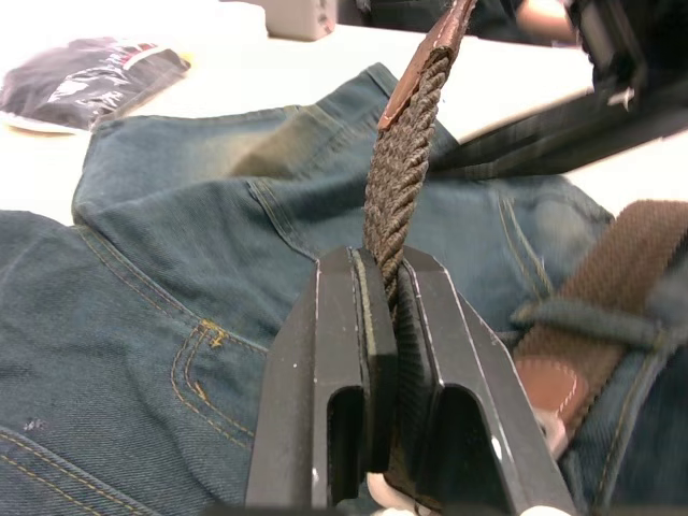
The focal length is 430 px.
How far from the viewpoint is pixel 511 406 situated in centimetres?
5.6

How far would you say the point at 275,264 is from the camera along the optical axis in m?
0.251

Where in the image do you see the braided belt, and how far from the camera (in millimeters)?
[400, 183], 80 millimeters

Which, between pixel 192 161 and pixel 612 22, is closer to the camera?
pixel 612 22

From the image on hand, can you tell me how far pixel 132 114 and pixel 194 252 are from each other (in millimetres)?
272

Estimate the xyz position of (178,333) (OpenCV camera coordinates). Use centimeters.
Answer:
(-7.9, 3.8, 20.5)

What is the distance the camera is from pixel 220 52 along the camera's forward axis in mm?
547

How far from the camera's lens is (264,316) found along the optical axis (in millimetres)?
216

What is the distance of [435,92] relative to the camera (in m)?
0.083

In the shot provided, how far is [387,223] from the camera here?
0.080 meters

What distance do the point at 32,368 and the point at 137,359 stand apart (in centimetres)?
4.7

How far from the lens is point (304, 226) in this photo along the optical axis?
0.276 m

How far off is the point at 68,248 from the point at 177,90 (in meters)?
0.317

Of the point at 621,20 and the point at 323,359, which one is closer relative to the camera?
the point at 323,359

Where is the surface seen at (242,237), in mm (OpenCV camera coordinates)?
(-61, -11, 257)

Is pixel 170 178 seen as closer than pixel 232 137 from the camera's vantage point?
Yes

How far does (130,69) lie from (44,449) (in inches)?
16.21

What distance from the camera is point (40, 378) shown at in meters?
0.189
